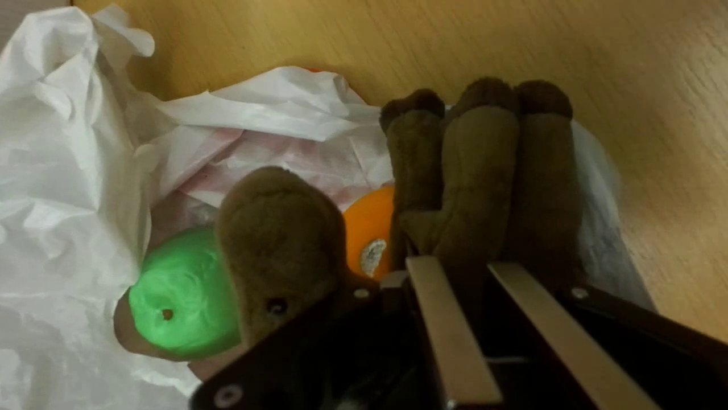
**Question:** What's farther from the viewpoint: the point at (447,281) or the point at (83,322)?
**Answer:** The point at (83,322)

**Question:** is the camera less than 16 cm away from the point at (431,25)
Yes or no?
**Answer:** No

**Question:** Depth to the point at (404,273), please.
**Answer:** 12.7 cm

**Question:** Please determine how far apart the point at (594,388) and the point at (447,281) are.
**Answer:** 4.6 cm

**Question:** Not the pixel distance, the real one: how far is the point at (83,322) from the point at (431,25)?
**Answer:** 23.6 cm

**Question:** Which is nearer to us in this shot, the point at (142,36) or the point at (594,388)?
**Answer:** The point at (594,388)

